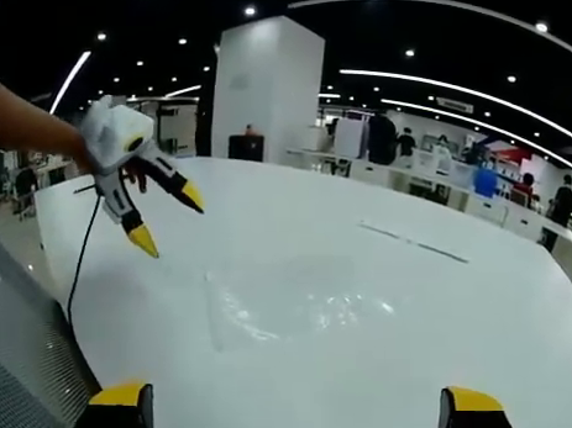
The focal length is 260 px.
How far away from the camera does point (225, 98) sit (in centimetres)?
277.2

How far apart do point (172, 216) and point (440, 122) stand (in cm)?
561.2

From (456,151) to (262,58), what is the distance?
407.2 cm

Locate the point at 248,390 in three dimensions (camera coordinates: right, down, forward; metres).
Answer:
(-0.033, 0.145, 0.181)

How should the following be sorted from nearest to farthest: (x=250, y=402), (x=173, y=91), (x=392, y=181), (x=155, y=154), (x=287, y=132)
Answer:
(x=250, y=402) < (x=155, y=154) < (x=392, y=181) < (x=287, y=132) < (x=173, y=91)

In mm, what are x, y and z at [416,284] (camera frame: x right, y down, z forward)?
(210, 106, 371)

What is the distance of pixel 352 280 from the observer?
370 millimetres

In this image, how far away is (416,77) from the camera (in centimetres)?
392.1

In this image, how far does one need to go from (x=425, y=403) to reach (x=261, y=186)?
81.6cm

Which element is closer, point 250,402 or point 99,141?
point 250,402

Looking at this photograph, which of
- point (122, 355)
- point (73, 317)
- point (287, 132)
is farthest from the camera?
point (287, 132)

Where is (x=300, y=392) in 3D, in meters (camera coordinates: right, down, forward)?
(0.012, 0.149, 0.183)

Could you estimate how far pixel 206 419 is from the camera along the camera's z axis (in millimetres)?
148

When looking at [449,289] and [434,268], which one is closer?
[449,289]

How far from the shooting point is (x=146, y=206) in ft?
2.103

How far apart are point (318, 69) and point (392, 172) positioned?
167.6 centimetres

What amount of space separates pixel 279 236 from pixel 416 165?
81.59 inches

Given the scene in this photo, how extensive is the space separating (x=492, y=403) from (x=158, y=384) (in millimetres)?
237

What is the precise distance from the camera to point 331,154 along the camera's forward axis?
103.04 inches

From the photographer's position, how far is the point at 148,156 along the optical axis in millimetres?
309

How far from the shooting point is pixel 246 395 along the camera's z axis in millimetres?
176

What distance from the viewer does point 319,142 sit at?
2.673m

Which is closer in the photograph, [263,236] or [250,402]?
[250,402]
